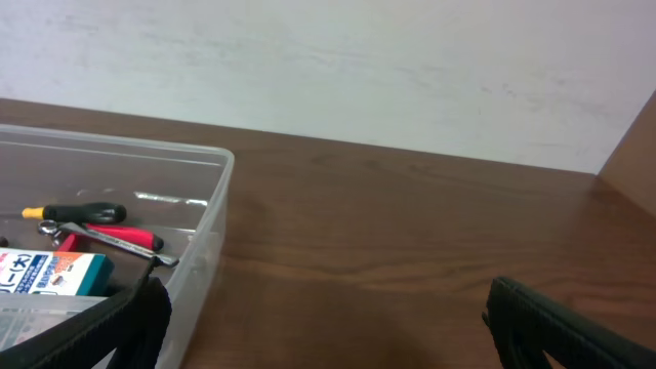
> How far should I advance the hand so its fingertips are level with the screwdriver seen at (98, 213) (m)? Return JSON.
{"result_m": 0.21}
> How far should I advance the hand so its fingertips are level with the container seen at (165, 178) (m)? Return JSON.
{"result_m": 0.23}
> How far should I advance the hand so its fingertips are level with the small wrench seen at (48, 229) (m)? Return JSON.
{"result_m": 0.19}
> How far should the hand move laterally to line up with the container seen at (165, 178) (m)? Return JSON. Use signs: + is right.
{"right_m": -0.16}
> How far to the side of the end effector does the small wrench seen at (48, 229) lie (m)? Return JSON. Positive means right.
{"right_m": -0.26}
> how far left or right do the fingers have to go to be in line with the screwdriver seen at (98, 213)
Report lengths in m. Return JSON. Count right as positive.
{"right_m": -0.22}
